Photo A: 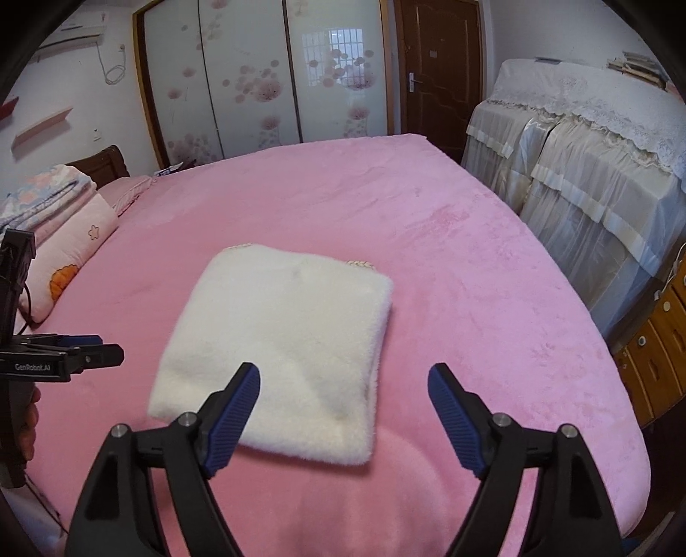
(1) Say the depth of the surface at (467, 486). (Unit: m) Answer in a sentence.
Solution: The depth of the surface at (467, 486) is 0.198 m.
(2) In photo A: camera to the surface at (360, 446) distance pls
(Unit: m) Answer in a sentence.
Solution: The distance between the camera and the surface at (360, 446) comes out to 0.215 m.
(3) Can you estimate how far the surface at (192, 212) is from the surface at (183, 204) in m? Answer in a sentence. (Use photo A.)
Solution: The distance from the surface at (183, 204) to the surface at (192, 212) is 0.156 m.
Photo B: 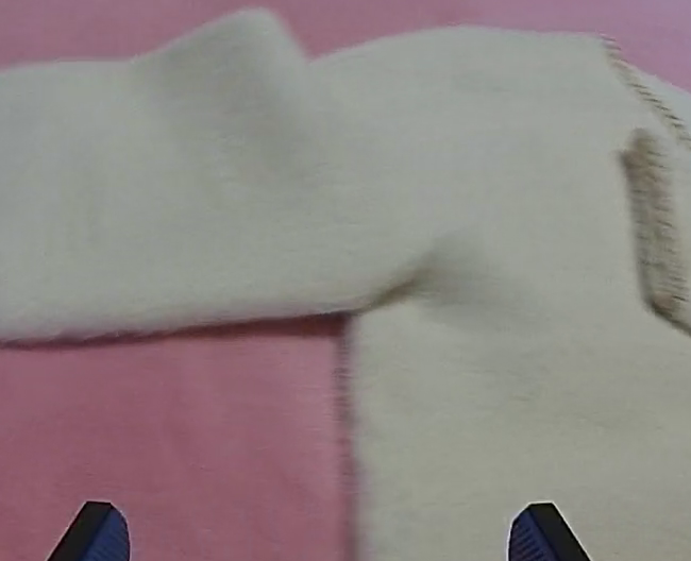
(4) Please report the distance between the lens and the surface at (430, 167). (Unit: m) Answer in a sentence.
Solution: From the look of it, the surface at (430, 167) is 0.360 m from the camera.
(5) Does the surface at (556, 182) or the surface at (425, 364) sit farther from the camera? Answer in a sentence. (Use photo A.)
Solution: Between the surface at (556, 182) and the surface at (425, 364), the one lying at greater depth is the surface at (556, 182).
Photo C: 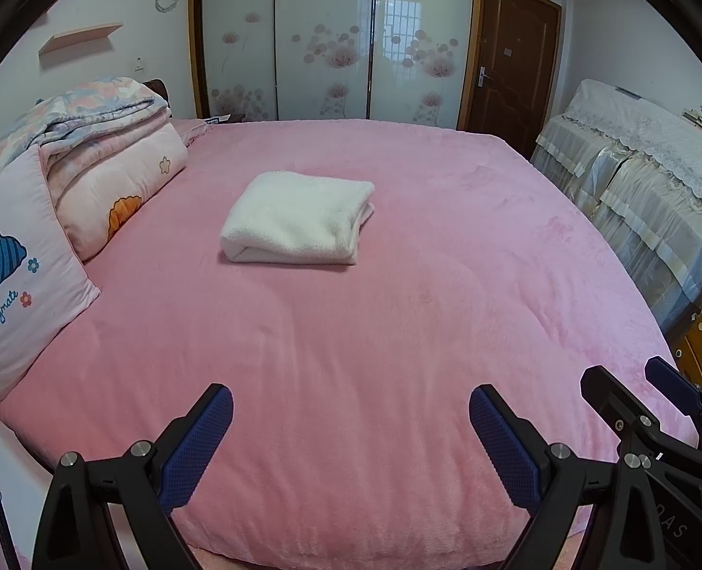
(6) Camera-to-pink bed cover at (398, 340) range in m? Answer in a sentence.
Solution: The distance between the lens and the pink bed cover at (398, 340) is 0.411 m.
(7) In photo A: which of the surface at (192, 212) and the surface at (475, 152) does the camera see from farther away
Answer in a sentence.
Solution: Of the pair the surface at (192, 212) and the surface at (475, 152), the one farther out is the surface at (475, 152).
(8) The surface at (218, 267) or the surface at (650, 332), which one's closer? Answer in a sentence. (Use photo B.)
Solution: Between the surface at (650, 332) and the surface at (218, 267), the one that comes first in depth is the surface at (218, 267).
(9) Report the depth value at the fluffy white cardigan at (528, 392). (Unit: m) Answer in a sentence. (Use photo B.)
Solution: The fluffy white cardigan at (528, 392) lies at roughly 0.295 m from the camera.
